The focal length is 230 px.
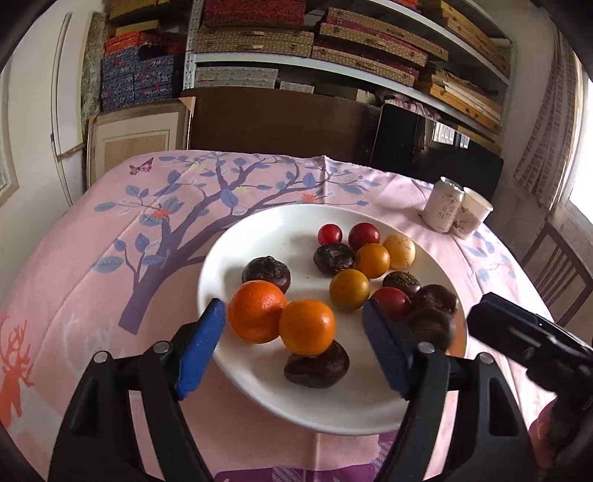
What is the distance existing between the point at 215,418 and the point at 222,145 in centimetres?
106.6

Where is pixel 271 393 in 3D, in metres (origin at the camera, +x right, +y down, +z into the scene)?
(-0.014, 0.092, 0.119)

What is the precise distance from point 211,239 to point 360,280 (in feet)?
0.55

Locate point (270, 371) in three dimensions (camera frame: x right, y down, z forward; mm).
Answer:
(-17, 91, 145)

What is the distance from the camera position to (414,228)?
1.152 ft

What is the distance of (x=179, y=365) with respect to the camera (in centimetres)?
6.3

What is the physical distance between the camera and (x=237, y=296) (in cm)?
15.2

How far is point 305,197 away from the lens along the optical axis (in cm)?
36.8

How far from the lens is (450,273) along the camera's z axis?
0.28 meters

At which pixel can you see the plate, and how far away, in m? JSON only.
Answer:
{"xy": [259, 237], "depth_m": 0.241}

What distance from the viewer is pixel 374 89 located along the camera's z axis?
967 millimetres

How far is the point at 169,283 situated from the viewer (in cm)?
19.7

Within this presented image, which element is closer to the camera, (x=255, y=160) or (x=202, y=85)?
(x=255, y=160)

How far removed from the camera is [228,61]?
2.562 feet

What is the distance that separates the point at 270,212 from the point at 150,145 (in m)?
0.99

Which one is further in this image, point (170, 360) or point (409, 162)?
point (409, 162)

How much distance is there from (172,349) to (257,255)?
16.4 centimetres

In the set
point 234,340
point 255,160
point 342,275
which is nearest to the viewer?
point 234,340
